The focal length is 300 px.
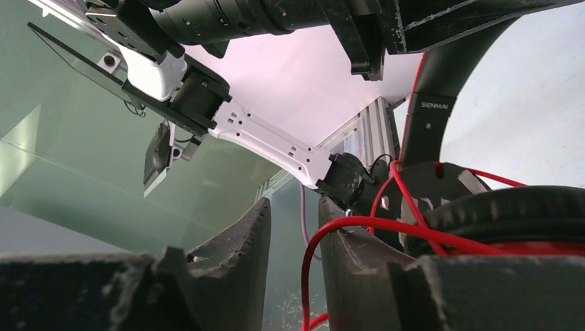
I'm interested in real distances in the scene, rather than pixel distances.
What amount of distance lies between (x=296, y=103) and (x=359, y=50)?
2.172ft

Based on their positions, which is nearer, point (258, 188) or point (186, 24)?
point (186, 24)

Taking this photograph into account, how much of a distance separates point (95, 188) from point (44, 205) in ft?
1.43

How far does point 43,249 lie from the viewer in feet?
5.19

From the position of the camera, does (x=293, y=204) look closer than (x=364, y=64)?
No

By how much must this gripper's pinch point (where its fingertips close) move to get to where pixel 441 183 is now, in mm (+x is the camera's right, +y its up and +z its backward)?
(92, 7, -35)

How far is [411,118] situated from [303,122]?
0.65 m

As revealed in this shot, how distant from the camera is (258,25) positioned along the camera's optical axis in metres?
0.16

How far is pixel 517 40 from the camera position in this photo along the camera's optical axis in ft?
1.61

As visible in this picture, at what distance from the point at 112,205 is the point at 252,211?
1.79 metres

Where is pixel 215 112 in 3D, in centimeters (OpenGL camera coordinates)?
(-12.0, 8.1, -44.7)

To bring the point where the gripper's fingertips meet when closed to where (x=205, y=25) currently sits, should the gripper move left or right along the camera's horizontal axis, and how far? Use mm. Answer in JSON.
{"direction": "left", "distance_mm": 49}

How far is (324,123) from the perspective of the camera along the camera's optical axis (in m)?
0.83

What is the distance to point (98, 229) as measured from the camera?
5.878 feet

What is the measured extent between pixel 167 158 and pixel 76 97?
74.4 cm

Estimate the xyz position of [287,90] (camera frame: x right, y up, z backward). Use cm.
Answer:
(-2.0, 19.6, -77.3)

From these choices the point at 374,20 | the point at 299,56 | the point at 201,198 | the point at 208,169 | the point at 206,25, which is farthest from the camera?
the point at 201,198

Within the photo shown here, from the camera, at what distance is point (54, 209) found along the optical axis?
1680 millimetres

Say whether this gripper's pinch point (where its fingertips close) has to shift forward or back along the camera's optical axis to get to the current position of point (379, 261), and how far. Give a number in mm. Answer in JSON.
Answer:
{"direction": "back", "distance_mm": 80}

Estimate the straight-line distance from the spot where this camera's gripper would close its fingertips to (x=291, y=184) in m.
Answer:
0.78

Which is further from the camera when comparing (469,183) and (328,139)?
(328,139)

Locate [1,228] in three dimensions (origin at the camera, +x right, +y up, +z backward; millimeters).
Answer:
(-1536, -329, -1542)

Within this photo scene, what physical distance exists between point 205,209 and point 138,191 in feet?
1.15

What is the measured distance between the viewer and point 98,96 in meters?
1.12

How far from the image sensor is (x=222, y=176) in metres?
1.38

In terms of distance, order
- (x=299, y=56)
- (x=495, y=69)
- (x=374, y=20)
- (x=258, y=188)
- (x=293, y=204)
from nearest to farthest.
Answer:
(x=374, y=20) → (x=495, y=69) → (x=299, y=56) → (x=293, y=204) → (x=258, y=188)

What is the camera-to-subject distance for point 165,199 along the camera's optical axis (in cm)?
153.6
